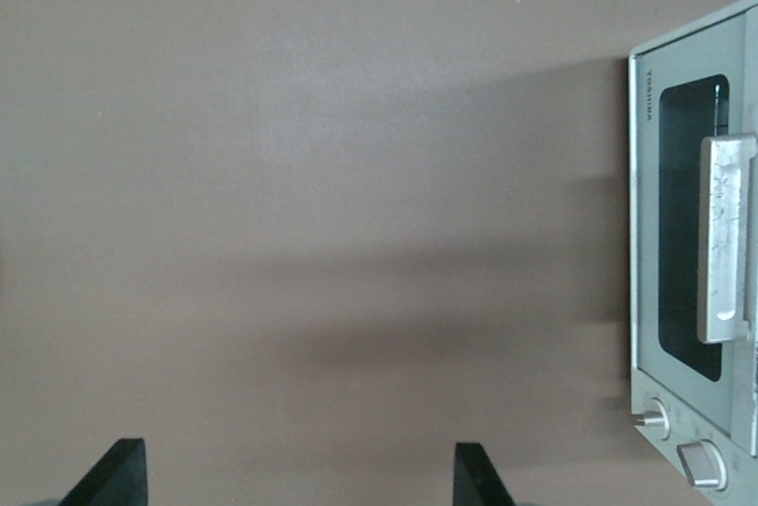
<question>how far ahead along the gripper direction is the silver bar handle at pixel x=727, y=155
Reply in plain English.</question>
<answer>Still 183 mm.</answer>
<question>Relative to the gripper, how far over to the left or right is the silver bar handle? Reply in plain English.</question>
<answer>246 mm right, roughly.</answer>
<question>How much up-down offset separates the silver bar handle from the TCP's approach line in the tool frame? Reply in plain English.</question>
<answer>Moving 97 mm up aligns it.</answer>
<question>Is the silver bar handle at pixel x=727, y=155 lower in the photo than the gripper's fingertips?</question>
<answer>No.</answer>
